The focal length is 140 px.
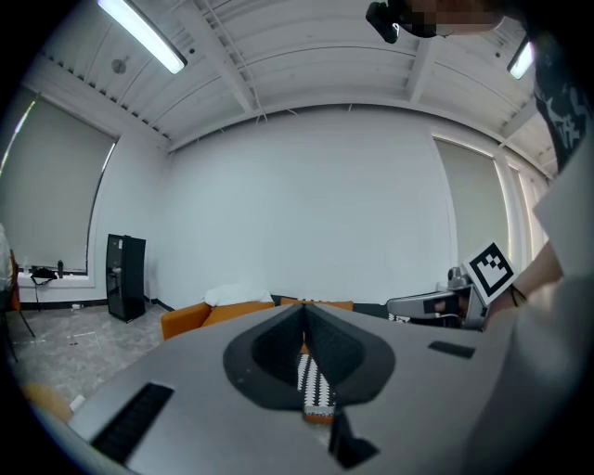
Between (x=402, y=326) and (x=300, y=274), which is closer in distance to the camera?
(x=402, y=326)

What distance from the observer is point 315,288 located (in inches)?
44.20

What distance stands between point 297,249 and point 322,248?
0.21 m

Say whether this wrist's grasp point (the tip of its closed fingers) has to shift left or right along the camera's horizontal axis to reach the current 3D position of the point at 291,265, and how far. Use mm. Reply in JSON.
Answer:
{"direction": "left", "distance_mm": 70}

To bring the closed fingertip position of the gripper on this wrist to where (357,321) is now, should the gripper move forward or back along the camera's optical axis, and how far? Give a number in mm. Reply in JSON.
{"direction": "back", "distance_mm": 36}

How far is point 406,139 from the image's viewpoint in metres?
1.07

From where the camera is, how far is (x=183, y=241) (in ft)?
5.03

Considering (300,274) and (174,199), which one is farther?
(174,199)

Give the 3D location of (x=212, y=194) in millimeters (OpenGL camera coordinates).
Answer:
(-1047, 508, -1494)

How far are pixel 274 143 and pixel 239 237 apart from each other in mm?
1103

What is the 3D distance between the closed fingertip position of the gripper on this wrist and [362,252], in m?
1.09

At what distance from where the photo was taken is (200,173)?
5.261 feet

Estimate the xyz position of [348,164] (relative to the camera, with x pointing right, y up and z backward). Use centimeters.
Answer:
(45.7, 66.7, -117.8)

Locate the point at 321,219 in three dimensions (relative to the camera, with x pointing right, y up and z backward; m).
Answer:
(0.191, 0.146, -1.177)

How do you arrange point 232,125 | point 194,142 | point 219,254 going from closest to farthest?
point 219,254 < point 232,125 < point 194,142

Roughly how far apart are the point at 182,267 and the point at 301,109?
2519mm

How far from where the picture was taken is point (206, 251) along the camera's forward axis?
1.42 meters

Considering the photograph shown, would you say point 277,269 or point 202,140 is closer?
point 277,269

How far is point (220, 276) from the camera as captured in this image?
4.394ft

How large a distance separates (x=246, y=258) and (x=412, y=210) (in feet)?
5.17

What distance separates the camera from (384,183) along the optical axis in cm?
108.9

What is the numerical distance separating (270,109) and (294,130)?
1.390 ft

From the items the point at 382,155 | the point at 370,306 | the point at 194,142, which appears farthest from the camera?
the point at 194,142

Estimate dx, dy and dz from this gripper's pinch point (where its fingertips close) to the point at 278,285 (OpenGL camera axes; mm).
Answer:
(-186, -378, -1081)

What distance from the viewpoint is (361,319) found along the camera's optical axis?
76 millimetres

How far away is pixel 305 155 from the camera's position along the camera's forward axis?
1281 millimetres

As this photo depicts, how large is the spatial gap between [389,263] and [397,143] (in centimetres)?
120.2
